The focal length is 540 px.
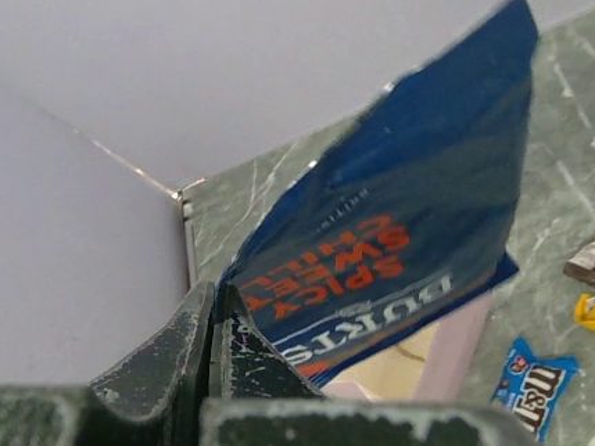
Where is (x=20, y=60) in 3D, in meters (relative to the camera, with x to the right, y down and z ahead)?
(-0.301, -0.178, 0.561)

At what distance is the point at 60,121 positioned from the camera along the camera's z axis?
0.65 m

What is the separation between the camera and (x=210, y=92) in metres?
0.67

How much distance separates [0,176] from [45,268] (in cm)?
10.3

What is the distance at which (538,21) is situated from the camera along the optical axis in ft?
2.19

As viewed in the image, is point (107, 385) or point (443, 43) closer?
point (107, 385)

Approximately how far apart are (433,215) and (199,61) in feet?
1.69

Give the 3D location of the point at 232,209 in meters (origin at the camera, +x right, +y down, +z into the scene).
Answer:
(-0.093, -0.019, 0.769)

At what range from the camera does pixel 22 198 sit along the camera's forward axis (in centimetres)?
54.0

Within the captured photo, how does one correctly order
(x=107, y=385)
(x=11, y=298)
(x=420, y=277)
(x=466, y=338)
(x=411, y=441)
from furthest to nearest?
(x=466, y=338) > (x=11, y=298) > (x=420, y=277) > (x=107, y=385) > (x=411, y=441)

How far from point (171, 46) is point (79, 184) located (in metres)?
0.20

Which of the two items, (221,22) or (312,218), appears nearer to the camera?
(312,218)

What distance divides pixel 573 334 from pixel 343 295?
44.5 cm

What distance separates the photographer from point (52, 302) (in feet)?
1.73

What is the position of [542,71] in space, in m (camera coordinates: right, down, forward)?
(0.281, -0.175, 0.654)

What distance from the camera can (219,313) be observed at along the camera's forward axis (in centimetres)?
11.0

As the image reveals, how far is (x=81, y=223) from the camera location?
61.3 centimetres

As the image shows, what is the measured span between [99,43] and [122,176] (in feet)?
0.69

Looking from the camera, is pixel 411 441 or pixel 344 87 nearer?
pixel 411 441

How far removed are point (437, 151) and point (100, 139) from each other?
63.8cm

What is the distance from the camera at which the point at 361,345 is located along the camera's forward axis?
203 mm

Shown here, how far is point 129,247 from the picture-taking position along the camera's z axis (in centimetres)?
68.5

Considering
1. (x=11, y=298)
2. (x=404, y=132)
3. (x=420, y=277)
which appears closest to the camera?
(x=404, y=132)
